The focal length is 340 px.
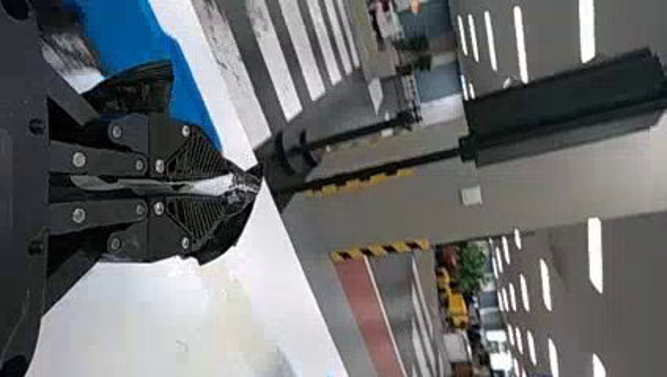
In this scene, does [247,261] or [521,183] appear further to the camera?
[521,183]

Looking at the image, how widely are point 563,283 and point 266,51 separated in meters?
6.13

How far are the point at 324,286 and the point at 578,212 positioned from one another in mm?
1810

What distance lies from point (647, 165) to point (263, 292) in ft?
8.34

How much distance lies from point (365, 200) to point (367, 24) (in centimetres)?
550.0

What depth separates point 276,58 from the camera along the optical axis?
2546mm

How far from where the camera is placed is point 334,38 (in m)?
4.55

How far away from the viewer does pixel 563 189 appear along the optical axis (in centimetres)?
218.4

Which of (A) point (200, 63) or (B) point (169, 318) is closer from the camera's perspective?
(B) point (169, 318)

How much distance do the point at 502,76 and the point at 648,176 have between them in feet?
18.23

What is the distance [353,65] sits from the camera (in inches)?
217.78

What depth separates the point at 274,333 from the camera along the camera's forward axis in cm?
46.8

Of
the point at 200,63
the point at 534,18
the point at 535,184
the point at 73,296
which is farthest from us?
the point at 534,18

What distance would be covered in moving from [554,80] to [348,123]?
3.11 meters

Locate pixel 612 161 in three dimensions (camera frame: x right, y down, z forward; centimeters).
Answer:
(170.6, -16.1, 206.2)

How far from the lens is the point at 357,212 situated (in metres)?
2.56

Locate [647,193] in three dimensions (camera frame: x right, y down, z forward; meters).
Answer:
(1.939, 0.042, 2.086)

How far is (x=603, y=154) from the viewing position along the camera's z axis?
2.06m

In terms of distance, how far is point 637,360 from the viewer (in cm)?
395.1

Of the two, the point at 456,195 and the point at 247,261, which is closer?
the point at 247,261

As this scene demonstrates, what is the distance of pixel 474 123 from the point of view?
149.4 cm

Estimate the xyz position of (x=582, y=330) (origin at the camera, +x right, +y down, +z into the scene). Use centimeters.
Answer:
(392.8, 227.1, 531.9)

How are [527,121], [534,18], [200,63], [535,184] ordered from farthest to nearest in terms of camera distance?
1. [534,18]
2. [535,184]
3. [527,121]
4. [200,63]
